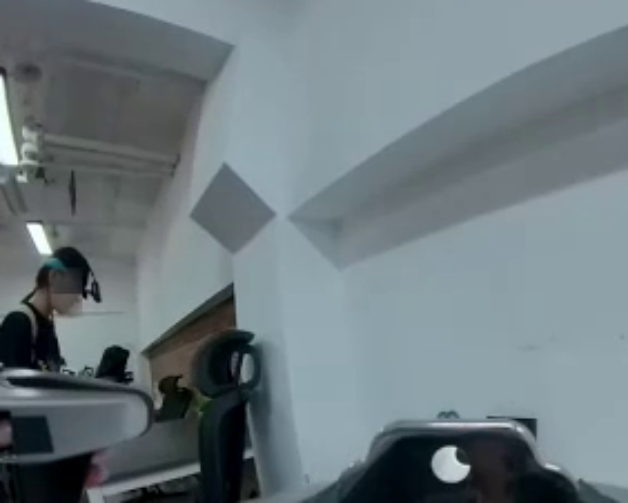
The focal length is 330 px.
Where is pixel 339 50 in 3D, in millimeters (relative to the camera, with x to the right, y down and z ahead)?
(36, -556, 921)

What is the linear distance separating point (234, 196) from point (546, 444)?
1.06 m

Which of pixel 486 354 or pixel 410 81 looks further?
pixel 410 81

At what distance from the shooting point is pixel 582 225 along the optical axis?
1.524ft

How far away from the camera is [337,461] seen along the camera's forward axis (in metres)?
0.86

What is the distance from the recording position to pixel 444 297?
2.339 ft

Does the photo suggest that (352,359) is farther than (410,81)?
Yes

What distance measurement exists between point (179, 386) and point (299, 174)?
8.450 ft

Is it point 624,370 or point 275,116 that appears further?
point 275,116

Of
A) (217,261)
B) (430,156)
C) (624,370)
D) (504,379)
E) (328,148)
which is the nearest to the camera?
(624,370)

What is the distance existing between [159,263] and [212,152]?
8.577ft

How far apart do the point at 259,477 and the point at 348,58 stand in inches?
52.55

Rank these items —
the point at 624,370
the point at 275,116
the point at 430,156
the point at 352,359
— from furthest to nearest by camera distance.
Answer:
the point at 275,116, the point at 352,359, the point at 430,156, the point at 624,370

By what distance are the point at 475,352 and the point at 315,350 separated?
477 mm

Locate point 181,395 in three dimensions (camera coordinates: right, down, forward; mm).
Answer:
(-1145, 1103, 2744)

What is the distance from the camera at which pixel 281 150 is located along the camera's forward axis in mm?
1110

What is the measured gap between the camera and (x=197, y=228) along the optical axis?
2.23 m

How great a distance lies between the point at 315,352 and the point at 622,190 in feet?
2.78

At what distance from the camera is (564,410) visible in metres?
0.43

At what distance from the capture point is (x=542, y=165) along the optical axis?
1.798ft

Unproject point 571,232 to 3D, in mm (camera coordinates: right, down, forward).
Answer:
(441, -54, 481)

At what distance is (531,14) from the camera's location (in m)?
0.44

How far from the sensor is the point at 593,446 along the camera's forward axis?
37.0cm
